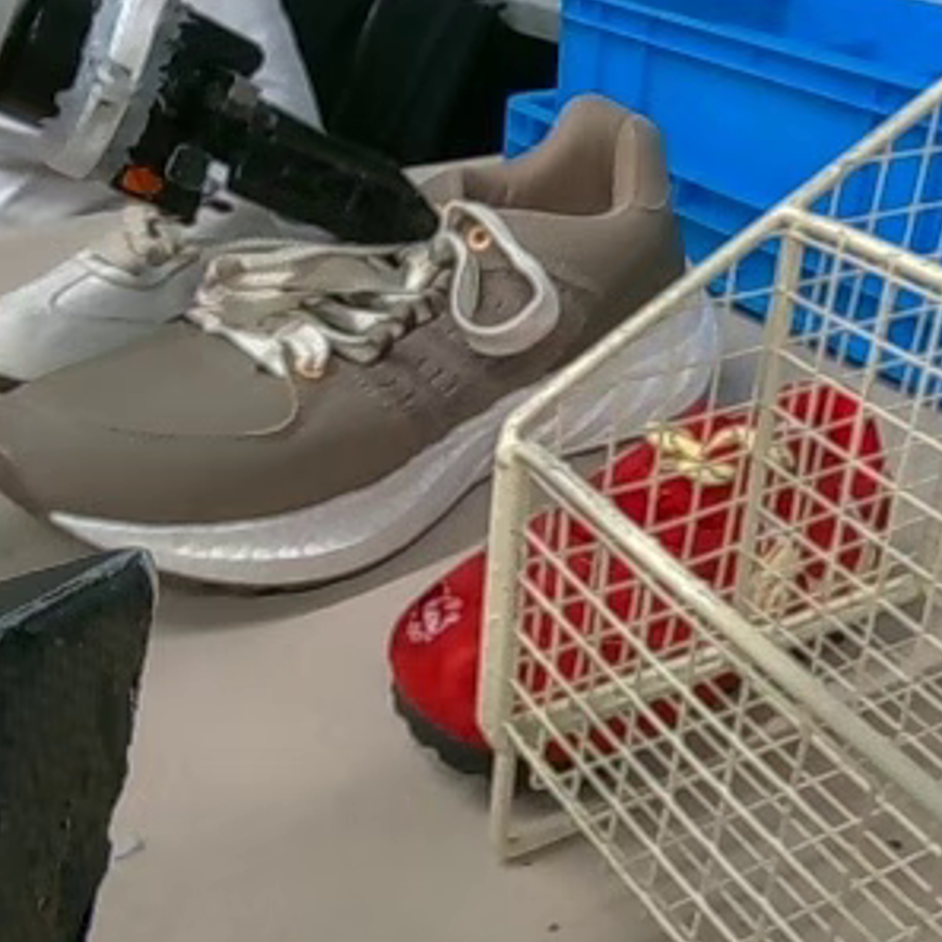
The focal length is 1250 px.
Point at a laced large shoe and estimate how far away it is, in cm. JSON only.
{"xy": [277, 442], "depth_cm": 34.7}
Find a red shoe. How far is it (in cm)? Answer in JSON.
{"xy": [680, 477], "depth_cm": 31.5}
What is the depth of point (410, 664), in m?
0.298
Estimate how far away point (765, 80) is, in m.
0.579
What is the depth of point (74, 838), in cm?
8.4
